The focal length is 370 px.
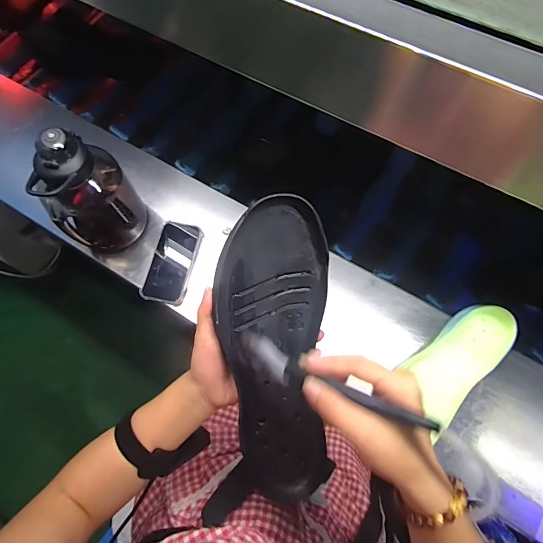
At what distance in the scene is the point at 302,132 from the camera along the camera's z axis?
0.769 m

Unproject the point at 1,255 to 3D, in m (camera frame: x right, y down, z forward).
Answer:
(-0.826, -0.049, 1.131)

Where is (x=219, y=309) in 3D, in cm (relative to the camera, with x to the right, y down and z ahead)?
(-5.1, 3.8, 36.6)

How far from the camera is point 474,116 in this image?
48.2cm

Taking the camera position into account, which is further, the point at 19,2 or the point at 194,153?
the point at 19,2

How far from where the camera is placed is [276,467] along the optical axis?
38.8 centimetres

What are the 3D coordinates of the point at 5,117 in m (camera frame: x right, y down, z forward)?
(-0.598, -0.346, 0.829)

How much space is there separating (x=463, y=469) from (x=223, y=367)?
42.8 centimetres

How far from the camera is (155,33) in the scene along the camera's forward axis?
576mm

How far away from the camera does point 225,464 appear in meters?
0.494

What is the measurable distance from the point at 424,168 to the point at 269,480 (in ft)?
2.128

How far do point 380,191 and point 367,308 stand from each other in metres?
0.268

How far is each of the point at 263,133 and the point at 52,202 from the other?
443 millimetres

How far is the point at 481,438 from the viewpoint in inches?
22.19

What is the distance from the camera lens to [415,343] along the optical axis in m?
0.611

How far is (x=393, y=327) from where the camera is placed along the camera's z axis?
2.023 feet

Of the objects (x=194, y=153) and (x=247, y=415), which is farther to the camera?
(x=194, y=153)

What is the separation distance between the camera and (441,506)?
0.262 m

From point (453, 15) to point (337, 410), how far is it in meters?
0.324

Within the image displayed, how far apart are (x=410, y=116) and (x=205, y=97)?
1.611ft

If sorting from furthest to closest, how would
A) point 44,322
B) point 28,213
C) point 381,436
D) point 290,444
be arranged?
point 44,322 > point 28,213 > point 290,444 > point 381,436

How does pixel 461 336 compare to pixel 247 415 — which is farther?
pixel 461 336

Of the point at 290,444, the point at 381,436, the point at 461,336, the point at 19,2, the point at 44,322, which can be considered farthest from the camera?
the point at 44,322
